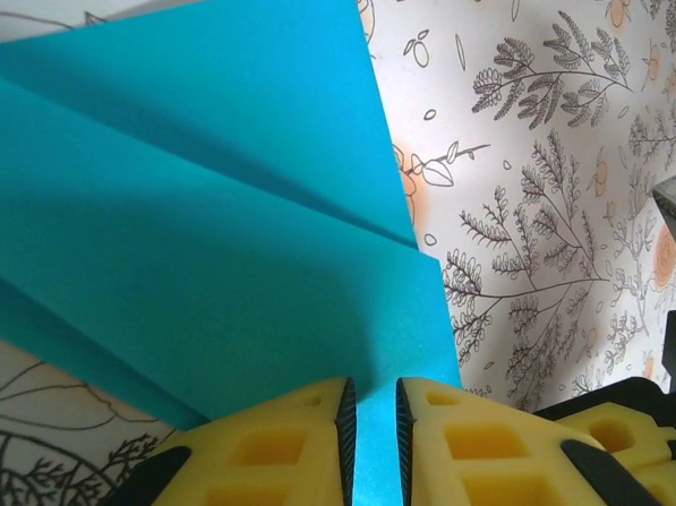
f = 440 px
to get to the teal paper seen at (238, 296), which way does the gripper go and how far on each axis
=> In the end effector's own frame, reaching the teal paper seen at (238, 296) takes a move of 0.024 m left, 0.029 m up and 0.006 m back.
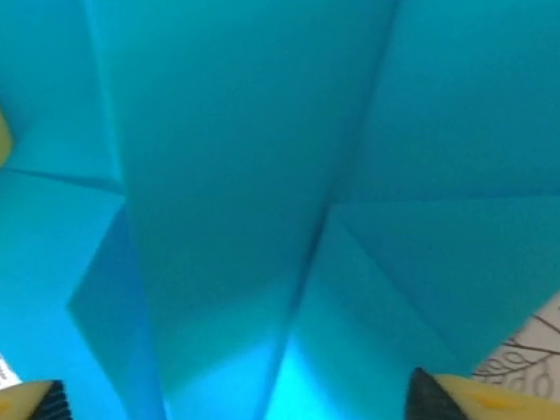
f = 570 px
to get to the teal paper sheet seen at (334, 94), which way does the gripper go and how far on each axis
=> In the end effector's own frame, reaching the teal paper sheet seen at (334, 94) takes a move of 0.016 m right, 0.045 m up and 0.026 m forward.
